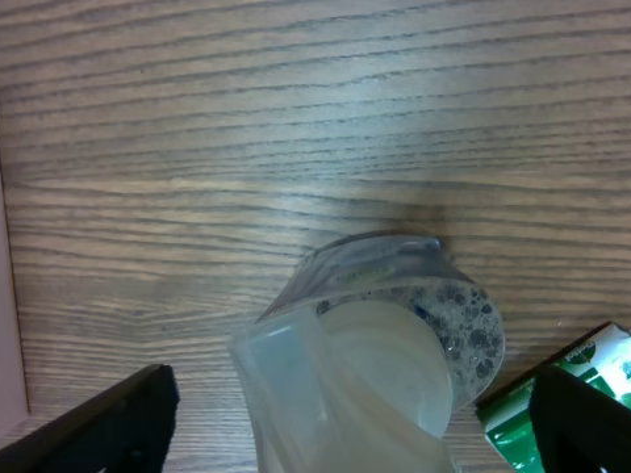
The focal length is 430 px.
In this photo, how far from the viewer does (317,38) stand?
8.24 inches

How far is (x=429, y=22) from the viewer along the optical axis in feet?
0.659

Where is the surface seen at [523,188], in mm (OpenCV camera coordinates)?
(105, -24, 208)

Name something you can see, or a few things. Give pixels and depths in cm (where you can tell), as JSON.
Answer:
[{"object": "clear bottle", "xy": [364, 355]}, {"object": "green packet", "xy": [619, 367], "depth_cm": 19.2}]

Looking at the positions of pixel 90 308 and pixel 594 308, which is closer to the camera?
pixel 594 308

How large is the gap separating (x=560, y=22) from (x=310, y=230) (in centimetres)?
15.8

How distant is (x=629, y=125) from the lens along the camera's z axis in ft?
0.643

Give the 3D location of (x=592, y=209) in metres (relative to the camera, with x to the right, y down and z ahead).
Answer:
(0.140, -0.014, 0.205)

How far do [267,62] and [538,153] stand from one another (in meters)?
0.143

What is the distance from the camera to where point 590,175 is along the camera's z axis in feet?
0.664

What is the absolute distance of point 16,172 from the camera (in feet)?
0.796

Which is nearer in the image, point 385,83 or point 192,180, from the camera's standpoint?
point 385,83

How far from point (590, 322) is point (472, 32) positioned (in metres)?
0.161

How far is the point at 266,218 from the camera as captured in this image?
0.229 metres

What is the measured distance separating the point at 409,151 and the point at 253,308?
0.389 feet

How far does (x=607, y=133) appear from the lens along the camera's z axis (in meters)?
0.198

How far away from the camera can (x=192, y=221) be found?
234mm
